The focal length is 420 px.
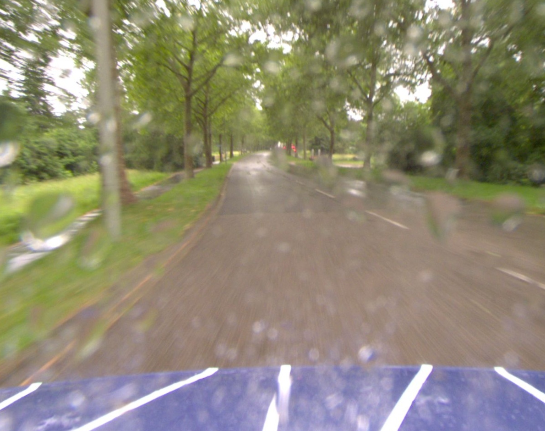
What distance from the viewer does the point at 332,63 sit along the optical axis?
31552 millimetres

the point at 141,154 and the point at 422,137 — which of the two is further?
the point at 141,154

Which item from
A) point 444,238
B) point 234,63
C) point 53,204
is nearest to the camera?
point 444,238

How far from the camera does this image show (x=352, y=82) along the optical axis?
35221 millimetres

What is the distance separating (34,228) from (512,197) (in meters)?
17.9

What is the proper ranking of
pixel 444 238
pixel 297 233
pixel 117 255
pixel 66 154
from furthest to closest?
pixel 66 154 > pixel 297 233 > pixel 444 238 > pixel 117 255

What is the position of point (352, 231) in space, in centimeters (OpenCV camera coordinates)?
(163, 28, 842)

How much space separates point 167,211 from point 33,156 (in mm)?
34919

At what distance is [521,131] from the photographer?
1128 inches

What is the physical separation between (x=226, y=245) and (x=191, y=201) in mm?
4919

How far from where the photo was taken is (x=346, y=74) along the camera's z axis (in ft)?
108

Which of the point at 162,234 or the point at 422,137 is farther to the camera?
the point at 422,137

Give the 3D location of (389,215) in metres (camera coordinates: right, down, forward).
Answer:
(2.89, -0.04, 10.20)

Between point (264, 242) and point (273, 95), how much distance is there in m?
43.3

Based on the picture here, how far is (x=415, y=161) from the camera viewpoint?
3868cm

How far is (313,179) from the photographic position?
22.0m

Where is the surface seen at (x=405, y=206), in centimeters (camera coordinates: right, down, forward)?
(378, -29, 1172)

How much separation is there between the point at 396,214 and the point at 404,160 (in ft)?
104

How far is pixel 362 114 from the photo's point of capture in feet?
122

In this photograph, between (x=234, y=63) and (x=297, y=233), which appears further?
(x=234, y=63)

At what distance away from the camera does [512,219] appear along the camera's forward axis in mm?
9267

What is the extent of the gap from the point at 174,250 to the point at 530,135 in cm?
2710

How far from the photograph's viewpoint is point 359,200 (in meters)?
13.3
